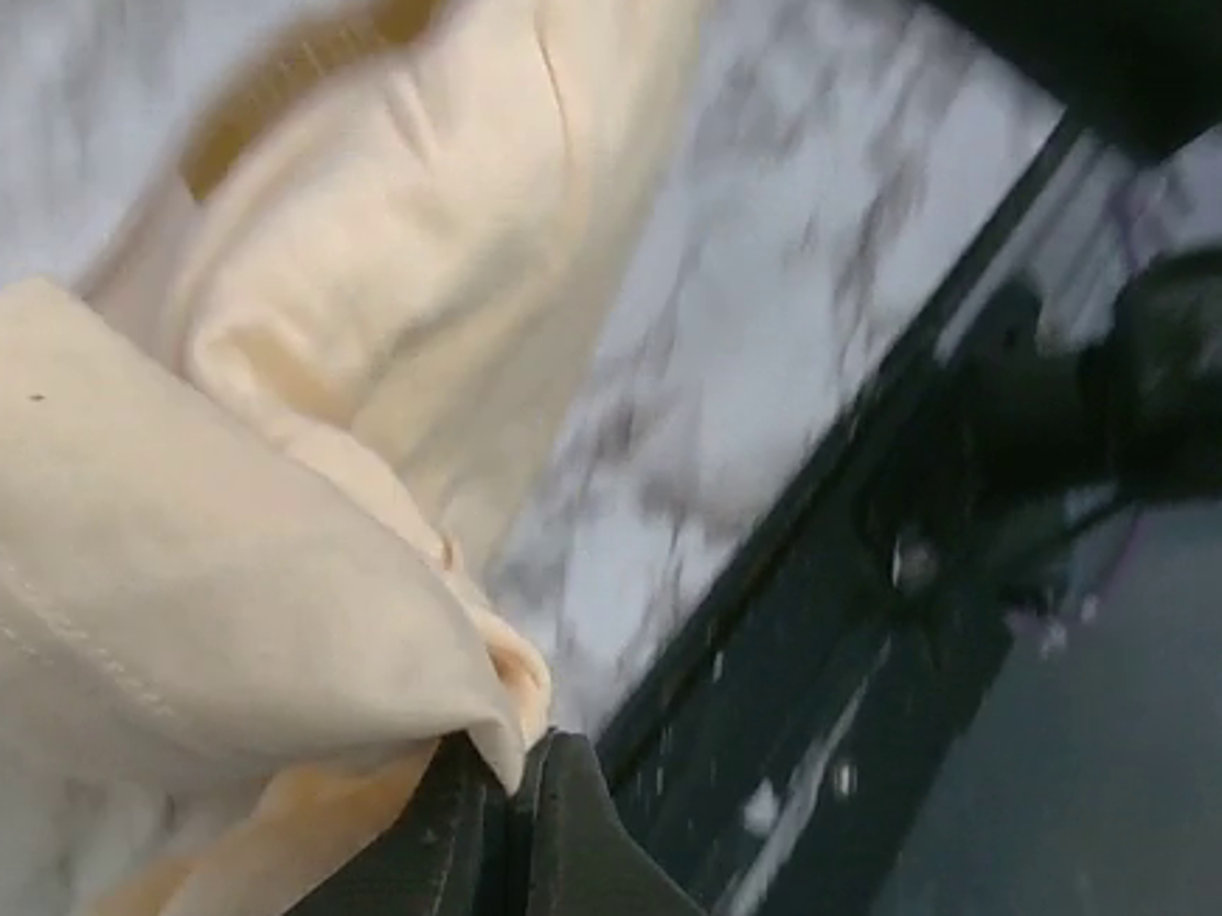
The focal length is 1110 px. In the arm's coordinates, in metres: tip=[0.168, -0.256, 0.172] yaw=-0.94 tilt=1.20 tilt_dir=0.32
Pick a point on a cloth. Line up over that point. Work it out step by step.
Cloth: pixel (181, 563)
Spot straight below the gripper: (164, 802)
Gap right in the image ≈ -0.053 m
Gap up in the image ≈ 0.014 m
Image right, in the arm's axes = (cos(yaw), sin(yaw)) = (cos(-0.94), sin(-0.94)) = (0.590, -0.808)
Image up, in the arm's axes = (-sin(yaw), cos(yaw)) = (0.808, 0.590)
Move = gap right × image right + gap up × image up = -0.053 × (0.590, -0.808) + 0.014 × (0.808, 0.590) = (-0.020, 0.051) m
Goal = tip + move = (0.168, -0.256) + (-0.020, 0.051) = (0.148, -0.205) m
Length of the move = √((-0.020)² + 0.051²) = 0.055 m
Lined up already (within 0.02 m)? 0.055 ≥ 0.02, so no
